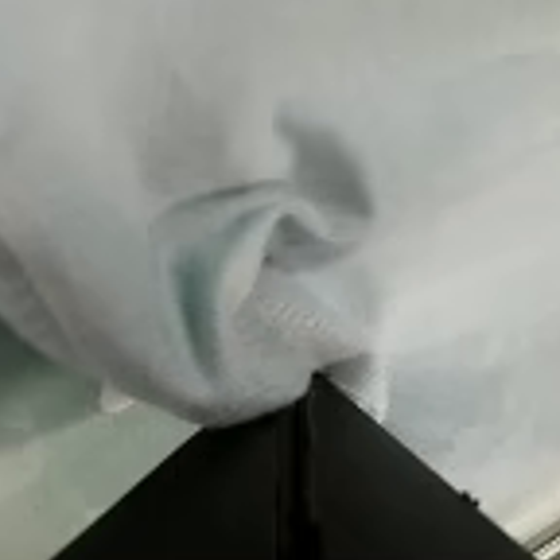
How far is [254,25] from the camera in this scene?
0.123 meters

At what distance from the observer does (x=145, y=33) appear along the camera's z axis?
11.3cm

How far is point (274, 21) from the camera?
4.90 inches

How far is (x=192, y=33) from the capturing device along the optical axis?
0.386ft
